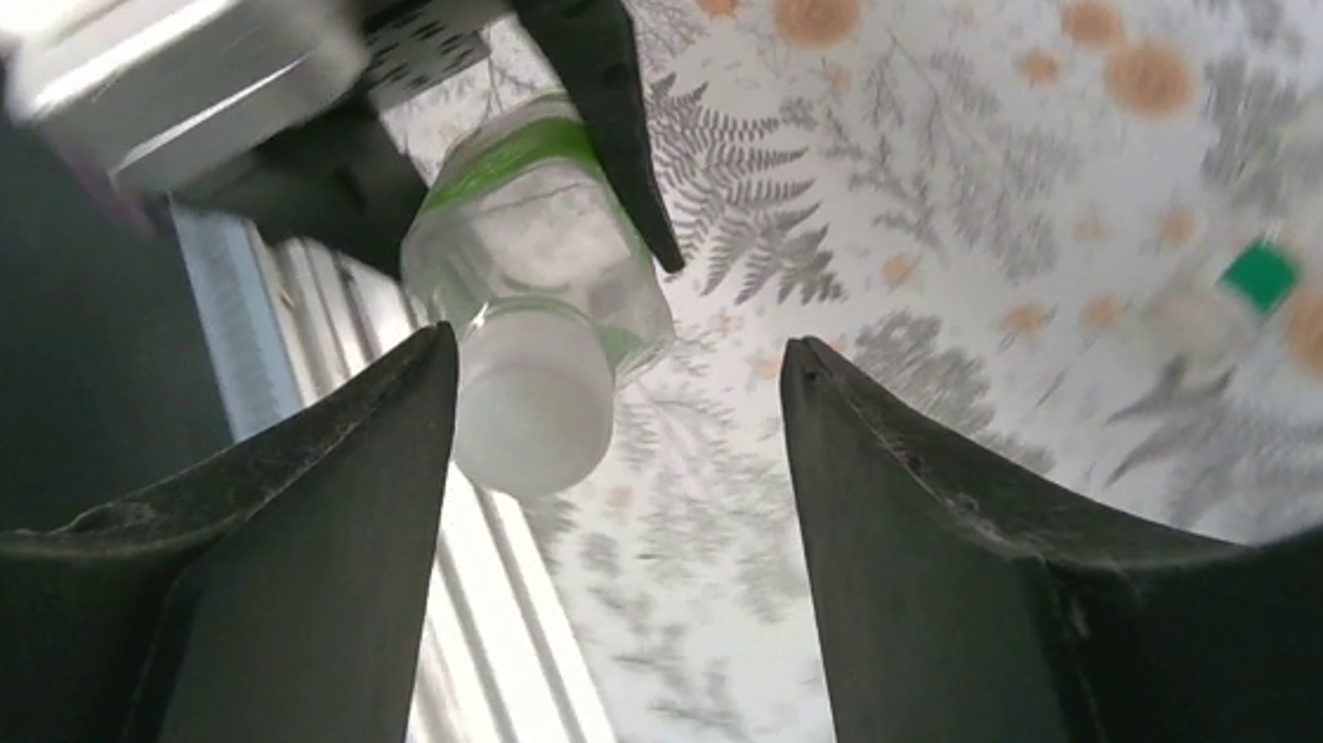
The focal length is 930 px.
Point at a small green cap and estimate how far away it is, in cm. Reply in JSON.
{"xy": [1262, 277], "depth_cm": 39.0}
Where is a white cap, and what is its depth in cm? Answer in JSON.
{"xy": [536, 397], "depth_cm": 16.8}
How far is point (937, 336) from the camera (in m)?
0.447
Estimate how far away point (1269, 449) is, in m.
0.407
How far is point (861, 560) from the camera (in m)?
0.097
